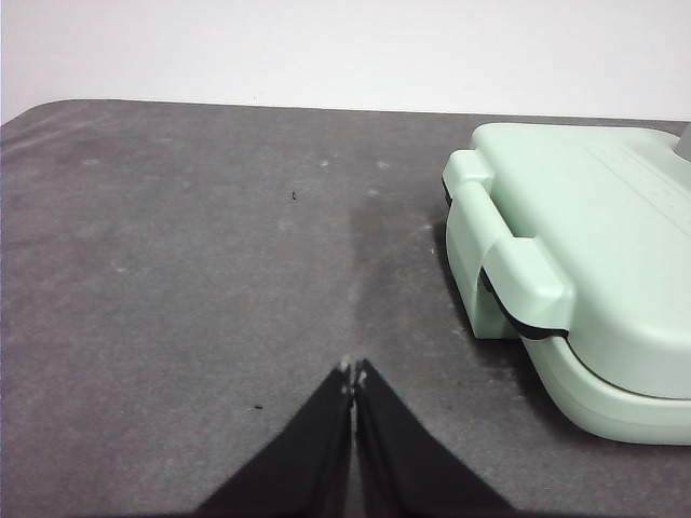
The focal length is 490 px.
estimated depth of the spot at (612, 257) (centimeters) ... 22.8
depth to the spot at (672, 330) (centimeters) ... 19.0
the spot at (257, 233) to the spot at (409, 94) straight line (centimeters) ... 39.3
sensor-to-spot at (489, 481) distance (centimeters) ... 22.3
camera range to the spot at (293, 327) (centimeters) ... 30.3
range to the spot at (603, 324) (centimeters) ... 20.3
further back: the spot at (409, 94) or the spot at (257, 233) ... spot at (409, 94)
